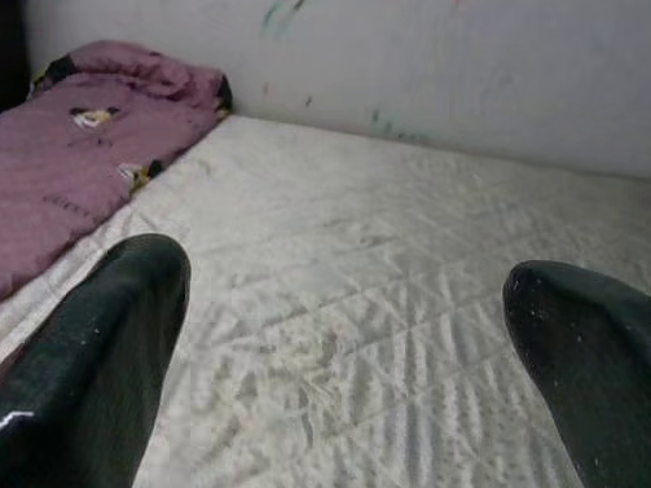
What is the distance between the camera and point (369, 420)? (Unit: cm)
about 58.3 cm

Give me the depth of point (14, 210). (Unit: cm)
about 82.5 cm

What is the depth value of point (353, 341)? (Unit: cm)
about 69.1 cm

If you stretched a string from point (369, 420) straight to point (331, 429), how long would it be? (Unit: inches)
about 1.8 in

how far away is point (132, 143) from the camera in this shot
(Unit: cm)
about 107.7 cm

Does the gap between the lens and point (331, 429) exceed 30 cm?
yes

